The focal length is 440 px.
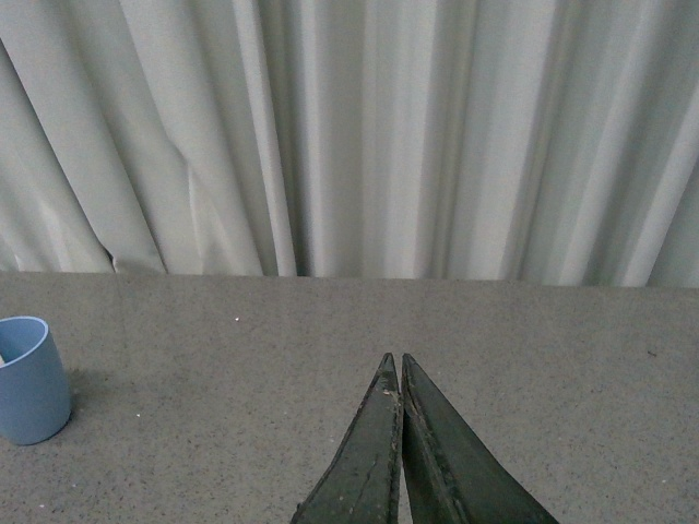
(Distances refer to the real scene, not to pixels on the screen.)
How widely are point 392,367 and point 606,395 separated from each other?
18.72 inches

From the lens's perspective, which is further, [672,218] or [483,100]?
[672,218]

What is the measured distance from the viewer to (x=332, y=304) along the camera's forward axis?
618mm

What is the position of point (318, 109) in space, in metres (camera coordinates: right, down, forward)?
(-0.040, -0.201, 0.555)

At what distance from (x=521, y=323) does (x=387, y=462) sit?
22.03 inches

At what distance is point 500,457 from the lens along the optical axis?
40.1cm

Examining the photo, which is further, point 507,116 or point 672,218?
point 672,218

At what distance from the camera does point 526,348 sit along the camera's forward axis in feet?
1.751

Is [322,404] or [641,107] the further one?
[641,107]

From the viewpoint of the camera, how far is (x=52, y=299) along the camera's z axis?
0.625m

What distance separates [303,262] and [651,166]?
526 millimetres

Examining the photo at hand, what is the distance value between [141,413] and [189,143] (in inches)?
13.04

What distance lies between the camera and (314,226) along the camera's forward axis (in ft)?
2.145

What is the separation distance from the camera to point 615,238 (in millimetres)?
669

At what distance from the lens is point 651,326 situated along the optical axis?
573 mm

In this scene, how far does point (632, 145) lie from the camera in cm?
58.5

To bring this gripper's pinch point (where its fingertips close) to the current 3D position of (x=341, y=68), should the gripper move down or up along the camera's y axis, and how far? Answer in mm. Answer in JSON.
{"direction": "up", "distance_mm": 276}

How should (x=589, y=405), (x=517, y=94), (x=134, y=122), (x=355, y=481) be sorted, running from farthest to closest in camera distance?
(x=134, y=122), (x=517, y=94), (x=589, y=405), (x=355, y=481)

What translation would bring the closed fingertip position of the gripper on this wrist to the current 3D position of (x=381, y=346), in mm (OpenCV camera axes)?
(31, 76, 440)

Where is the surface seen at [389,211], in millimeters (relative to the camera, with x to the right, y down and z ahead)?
(59, -84, 655)

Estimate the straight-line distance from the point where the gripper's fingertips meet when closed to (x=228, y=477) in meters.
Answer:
0.348

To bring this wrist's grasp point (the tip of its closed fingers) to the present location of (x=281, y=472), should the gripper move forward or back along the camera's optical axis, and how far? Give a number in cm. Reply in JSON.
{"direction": "forward", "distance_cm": 28.8}

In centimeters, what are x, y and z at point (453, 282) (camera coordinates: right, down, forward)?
(16.0, 2.3, 67.3)

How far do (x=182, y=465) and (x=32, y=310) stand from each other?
0.381m

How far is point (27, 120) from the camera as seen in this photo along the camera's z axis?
0.559 m

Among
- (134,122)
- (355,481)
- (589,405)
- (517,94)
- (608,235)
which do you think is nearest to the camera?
(355,481)

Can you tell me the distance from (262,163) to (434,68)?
25.1 centimetres
